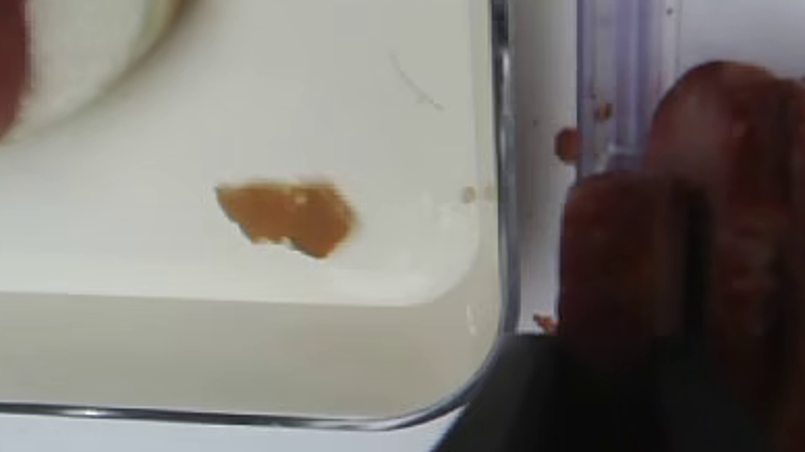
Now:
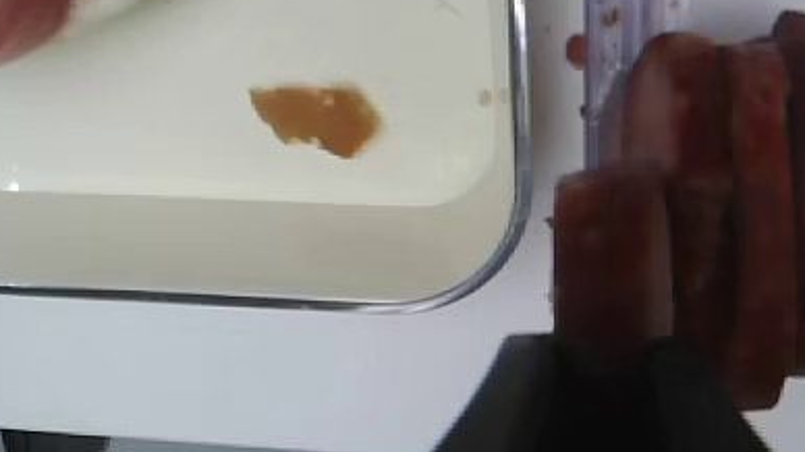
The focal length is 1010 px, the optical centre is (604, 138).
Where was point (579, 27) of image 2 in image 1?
[570, 122]
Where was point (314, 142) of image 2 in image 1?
[284, 241]
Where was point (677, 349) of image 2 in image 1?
on the gripper
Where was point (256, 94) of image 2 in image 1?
[222, 192]
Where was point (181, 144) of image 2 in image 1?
[142, 242]
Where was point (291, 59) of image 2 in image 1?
[260, 155]
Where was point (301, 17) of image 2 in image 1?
[271, 112]
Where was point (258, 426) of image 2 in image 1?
out of view
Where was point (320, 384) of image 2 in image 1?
out of view
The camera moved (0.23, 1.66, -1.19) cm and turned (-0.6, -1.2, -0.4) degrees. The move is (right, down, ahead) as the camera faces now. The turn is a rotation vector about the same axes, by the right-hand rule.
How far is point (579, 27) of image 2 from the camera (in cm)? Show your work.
Match in image 1: (570, 122)
Lens distortion: small
Corrected for the turn = (570, 122) rotated by (0.6, 1.2, 0.4) degrees = (591, 111)
Parallax in y = 111 − 27 = 84 px
Pixels from centre = 111 − 138 = -27 px
Depth = (focal length × move down − pixels from centre × move ahead) ÷ parallax = (1010 × 1.66 − (-27) × (-1.19)) ÷ 84 = (1676.6 − 32.13) ÷ 84 = 1644.47 ÷ 84 = 19.6 cm
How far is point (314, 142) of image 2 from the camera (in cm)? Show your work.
Match in image 1: (284, 241)
Lens distortion: small
Corrected for the turn = (284, 241) rotated by (0.6, 1.2, 0.4) degrees = (307, 228)
Parallax in y = 228 − 142 = 86 px
Pixels from centre = 228 − 138 = 90 px
Depth = (focal length × move down − pixels from centre × move ahead) ÷ parallax = (1010 × 1.66 − 90 × (-1.19)) ÷ 86 = (1676.6 − (-107.1)) ÷ 86 = 1783.7 ÷ 86 = 20.7 cm
